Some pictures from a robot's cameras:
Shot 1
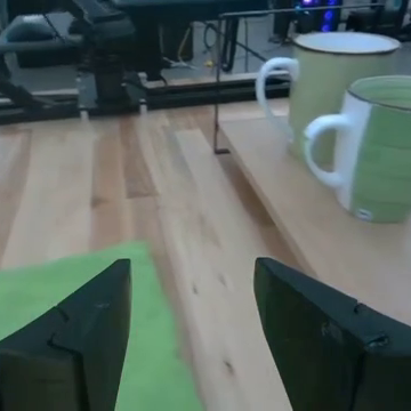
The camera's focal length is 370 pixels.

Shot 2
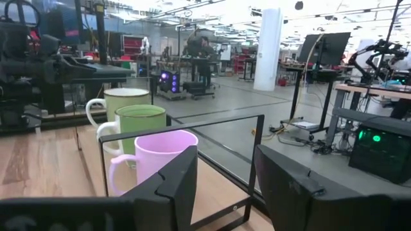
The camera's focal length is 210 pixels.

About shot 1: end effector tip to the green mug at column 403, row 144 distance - 0.235 meters
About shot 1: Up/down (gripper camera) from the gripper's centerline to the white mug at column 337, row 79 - up
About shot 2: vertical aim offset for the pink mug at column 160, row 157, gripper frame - 0.079 meters down
